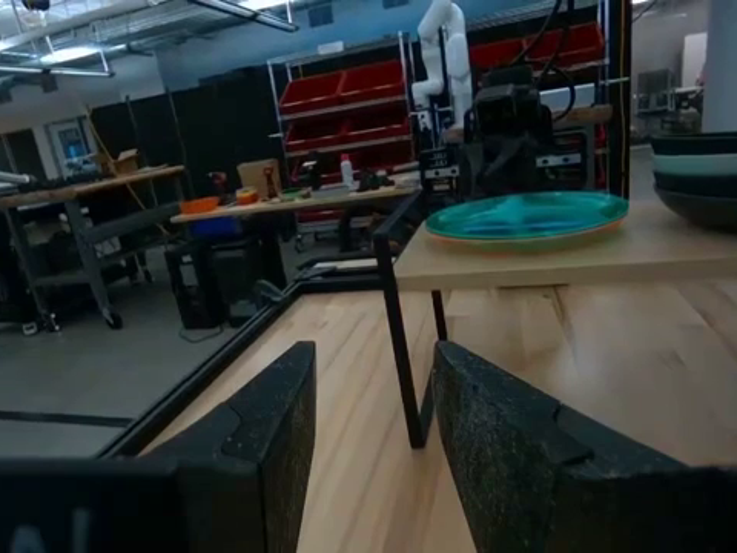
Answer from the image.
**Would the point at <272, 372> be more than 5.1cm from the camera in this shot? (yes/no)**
Yes

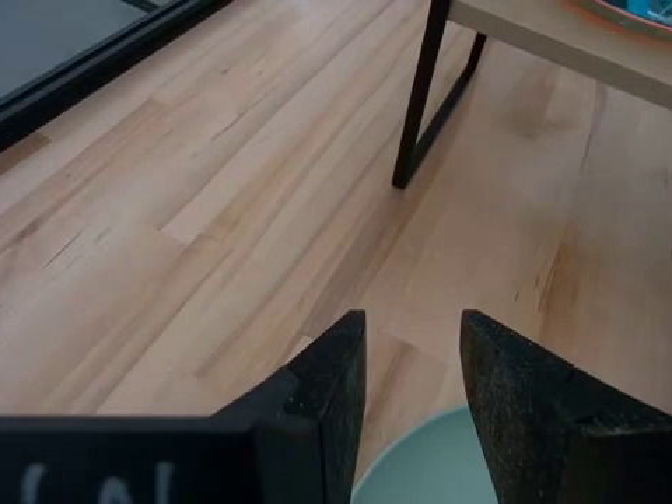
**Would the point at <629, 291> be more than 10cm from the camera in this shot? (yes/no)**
Yes

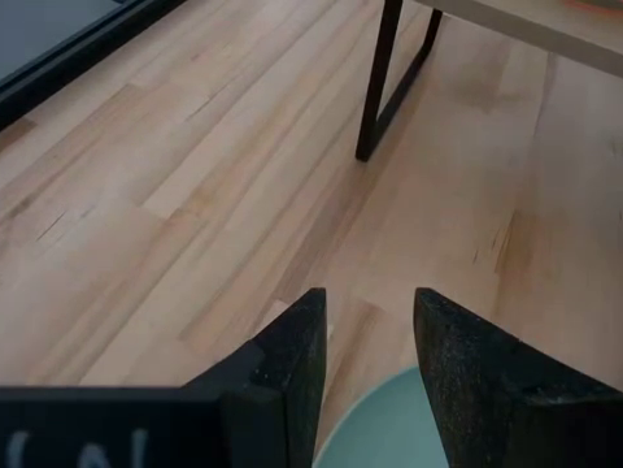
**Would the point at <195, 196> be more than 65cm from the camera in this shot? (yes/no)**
No

